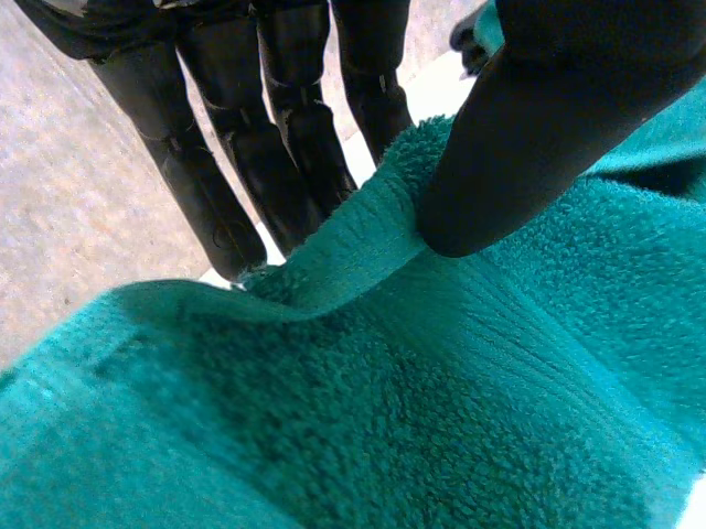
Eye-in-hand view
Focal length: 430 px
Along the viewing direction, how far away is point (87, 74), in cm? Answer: 56.2 centimetres.
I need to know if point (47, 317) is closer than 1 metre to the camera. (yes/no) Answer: Yes.
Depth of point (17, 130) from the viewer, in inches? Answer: 20.5 inches or so.
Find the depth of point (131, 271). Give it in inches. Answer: 23.9 inches or so.
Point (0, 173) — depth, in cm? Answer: Close to 51.4 centimetres.
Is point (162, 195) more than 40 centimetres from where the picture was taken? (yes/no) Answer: Yes.
